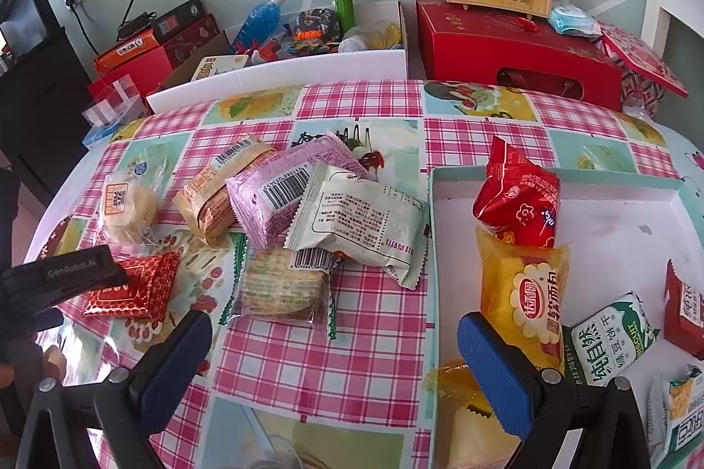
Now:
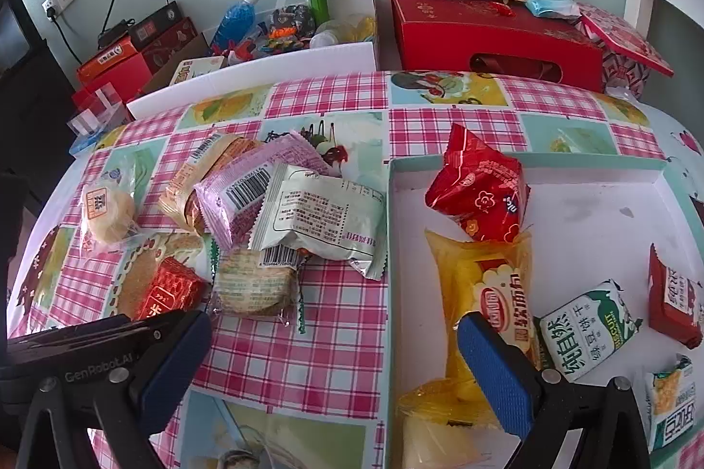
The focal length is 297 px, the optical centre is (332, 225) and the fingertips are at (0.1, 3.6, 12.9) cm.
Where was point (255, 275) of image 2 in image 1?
[285, 276]
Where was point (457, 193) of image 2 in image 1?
[502, 205]
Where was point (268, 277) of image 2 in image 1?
[300, 279]
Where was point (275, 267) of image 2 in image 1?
[307, 269]
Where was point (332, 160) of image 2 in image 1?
[368, 165]
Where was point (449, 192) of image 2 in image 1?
[495, 204]
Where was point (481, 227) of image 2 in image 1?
[517, 239]
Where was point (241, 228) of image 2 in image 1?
[277, 228]
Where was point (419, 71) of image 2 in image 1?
[450, 82]
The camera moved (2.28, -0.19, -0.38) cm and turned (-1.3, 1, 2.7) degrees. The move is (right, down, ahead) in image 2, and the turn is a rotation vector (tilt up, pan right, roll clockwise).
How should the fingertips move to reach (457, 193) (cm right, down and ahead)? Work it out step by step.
Same point in image 1: (502, 205)
Lens distortion: too large to triangulate
Depth by eye ≈ 14.7 cm
Right of the camera ≈ 6.6 cm
Down from the camera ≈ -1.7 cm
Offset = (right, down, depth) - fingertips = (6.6, -1.7, 14.7) - (0.1, 3.6, 12.9) = (6.5, -5.3, 1.8) cm
If I closed now, would that point be between the fingertips? no
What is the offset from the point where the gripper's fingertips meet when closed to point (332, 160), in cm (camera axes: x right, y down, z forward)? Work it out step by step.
Same point in image 1: (368, 165)
Lens distortion: small
Without the rotation = (368, 165) rotated by (1.3, -1, -2.7) degrees = (360, 157)
Parallax in x = 360 - 332 = 28 px
Pixels from centre = 360 - 332 = 28 px
Depth = (focal length × move right - pixels from centre × move ahead) / parallax = (297 × 2.28 - 28 × (-0.38)) / 28 = (677.16 - (-10.64)) / 28 = 687.8 / 28 = 24.6 cm
Right of the camera = (x - centre x) × depth / focal length = (332 - 332) × 24.6 / 297 = 0.0 cm
Down from the camera = (y - centre y) × depth / focal length = (160 - 225) × 24.6 / 297 = -5.4 cm
Offset = (right, down, depth) - fingertips = (0.0, -5.4, 24.6) - (0.1, 3.6, 12.9) = (-0.1, -9.0, 11.7) cm
If I closed now, would that point be between the fingertips? no
